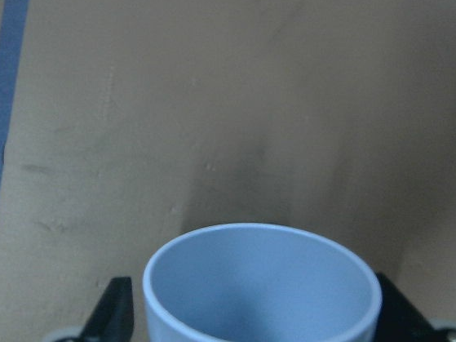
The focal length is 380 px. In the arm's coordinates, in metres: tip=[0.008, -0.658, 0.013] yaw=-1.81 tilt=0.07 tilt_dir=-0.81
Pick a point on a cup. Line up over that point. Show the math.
Cup: at (236, 282)
Where the gripper would land: (244, 279)
Offset right in the image ~ -0.004 m
Offset up in the image ~ -0.002 m
Image right, in the arm's axes = (cos(yaw), sin(yaw)) = (cos(-1.81), sin(-1.81)) = (-0.237, -0.972)
Image up, in the arm's axes = (-sin(yaw), cos(yaw)) = (0.972, -0.237)
Move = offset right * image right + offset up * image up = -0.004 * (-0.237, -0.972) + (-0.002) * (0.972, -0.237) = (-0.001, 0.004) m
New position = tip + move = (0.008, -0.658) + (-0.001, 0.004) = (0.007, -0.654) m
Length of the move = sqrt((-0.001)**2 + 0.004**2) = 0.004 m
Lined up to begin with (within 0.02 m)? 0.004 < 0.02, so yes
